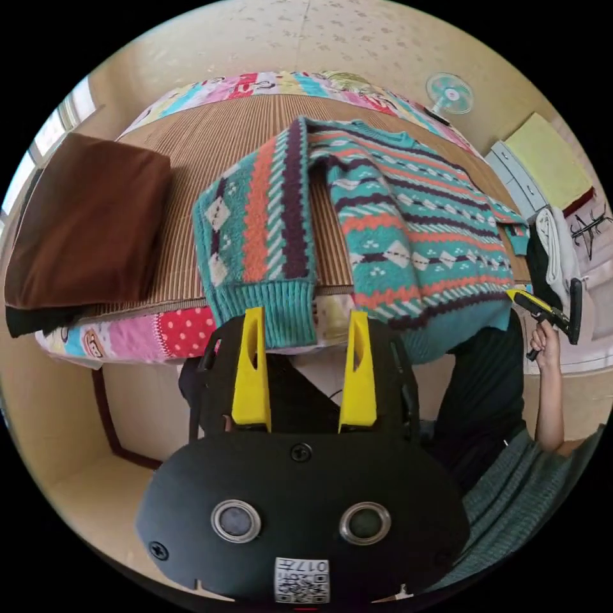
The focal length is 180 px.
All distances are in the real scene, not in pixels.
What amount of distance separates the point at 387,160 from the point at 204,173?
20.63 inches

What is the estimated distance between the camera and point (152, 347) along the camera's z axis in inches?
9.74

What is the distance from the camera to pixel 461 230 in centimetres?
35.9

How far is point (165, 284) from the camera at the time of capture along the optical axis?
252mm

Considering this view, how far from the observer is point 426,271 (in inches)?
12.69

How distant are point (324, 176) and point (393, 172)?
23.2 centimetres

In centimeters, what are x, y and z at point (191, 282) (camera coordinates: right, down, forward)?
(-19.7, -5.2, 25.9)

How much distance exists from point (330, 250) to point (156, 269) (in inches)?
12.80

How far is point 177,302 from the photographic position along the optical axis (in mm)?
254

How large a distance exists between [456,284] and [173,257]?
581 millimetres

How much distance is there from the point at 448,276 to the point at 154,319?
0.595 meters

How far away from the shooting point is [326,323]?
0.306m

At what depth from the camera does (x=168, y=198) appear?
0.917ft

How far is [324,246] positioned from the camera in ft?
0.994

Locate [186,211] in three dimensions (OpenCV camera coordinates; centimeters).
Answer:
(-25.4, -21.0, 28.2)

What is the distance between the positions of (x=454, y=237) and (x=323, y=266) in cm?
37.4

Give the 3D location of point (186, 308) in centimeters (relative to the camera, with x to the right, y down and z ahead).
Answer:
(-20.6, -0.8, 25.9)

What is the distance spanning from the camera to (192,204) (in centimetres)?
28.4
